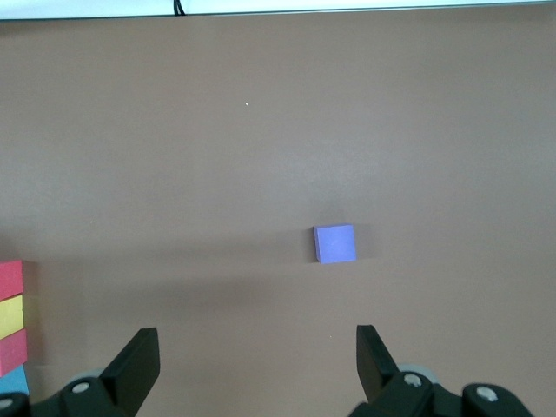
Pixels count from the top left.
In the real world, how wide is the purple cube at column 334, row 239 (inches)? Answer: 2.6in.
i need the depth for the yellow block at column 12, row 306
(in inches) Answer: 23.3in.
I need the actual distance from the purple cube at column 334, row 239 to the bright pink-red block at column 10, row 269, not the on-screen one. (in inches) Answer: 22.5in.
